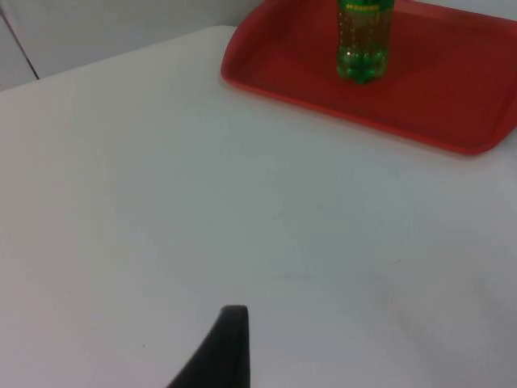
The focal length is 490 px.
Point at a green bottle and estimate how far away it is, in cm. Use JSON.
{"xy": [363, 19], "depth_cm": 55.5}
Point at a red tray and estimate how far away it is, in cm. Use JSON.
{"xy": [444, 94], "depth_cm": 58.9}
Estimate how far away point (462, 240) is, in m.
0.462
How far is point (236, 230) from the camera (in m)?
0.496
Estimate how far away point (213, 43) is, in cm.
71.5
